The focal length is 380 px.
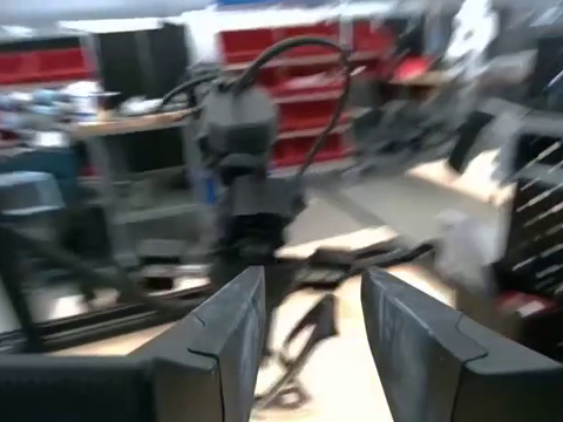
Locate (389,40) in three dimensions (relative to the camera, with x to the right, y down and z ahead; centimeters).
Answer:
(110.0, -173.0, 383.9)

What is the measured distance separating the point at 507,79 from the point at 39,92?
11.245ft

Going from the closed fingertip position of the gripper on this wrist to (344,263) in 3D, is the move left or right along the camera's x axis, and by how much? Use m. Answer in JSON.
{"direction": "right", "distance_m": 0.049}

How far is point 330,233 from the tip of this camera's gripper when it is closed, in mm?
2733

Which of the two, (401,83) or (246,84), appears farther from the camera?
(401,83)

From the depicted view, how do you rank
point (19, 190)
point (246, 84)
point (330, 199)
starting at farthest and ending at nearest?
point (330, 199) > point (19, 190) > point (246, 84)

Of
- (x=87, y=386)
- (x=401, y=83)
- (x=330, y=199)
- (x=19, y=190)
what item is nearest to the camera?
(x=87, y=386)

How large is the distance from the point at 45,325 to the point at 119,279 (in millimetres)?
169

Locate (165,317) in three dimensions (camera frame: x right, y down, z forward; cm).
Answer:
(-21.2, 19.4, 69.0)

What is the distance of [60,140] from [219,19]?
201.9cm

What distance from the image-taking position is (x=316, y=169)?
153.51 inches

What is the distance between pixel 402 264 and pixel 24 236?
69.8 cm

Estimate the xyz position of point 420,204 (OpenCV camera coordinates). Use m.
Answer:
(1.189, -0.056, 3.251)

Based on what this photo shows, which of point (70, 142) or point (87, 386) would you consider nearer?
point (87, 386)

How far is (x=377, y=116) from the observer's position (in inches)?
156.52

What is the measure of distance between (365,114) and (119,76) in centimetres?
253.2

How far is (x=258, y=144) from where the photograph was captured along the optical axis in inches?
12.95

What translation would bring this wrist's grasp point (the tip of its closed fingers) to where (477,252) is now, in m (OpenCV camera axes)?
(0.181, 0.021, 0.258)

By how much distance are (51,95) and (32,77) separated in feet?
5.346

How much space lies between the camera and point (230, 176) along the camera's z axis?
0.341m

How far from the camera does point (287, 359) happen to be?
1.861 ft

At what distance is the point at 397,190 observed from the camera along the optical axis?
3.617 meters

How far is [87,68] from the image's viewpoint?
3.566 meters

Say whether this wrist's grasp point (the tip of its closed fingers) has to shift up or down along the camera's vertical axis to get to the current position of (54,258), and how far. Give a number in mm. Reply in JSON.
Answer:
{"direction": "down", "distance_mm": 57}

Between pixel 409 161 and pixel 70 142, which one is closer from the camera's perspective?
pixel 70 142

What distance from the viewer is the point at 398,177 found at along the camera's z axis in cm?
397.9

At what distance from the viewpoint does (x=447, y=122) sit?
12.185 ft
